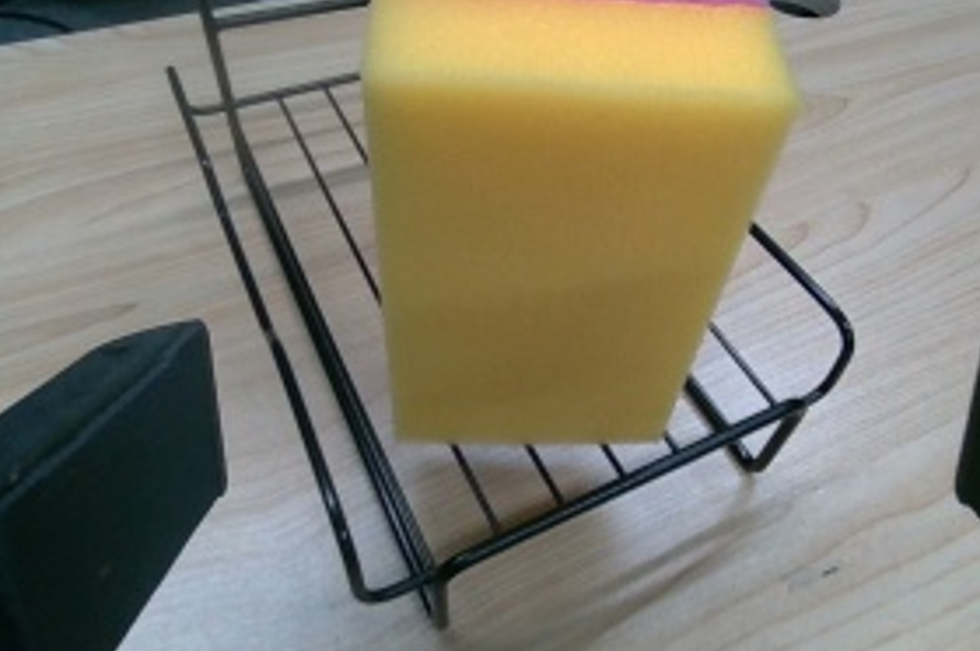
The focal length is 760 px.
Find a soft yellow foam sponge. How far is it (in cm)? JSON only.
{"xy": [579, 106], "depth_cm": 11.9}
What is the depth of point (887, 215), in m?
0.318
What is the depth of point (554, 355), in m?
0.166
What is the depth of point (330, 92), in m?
0.337
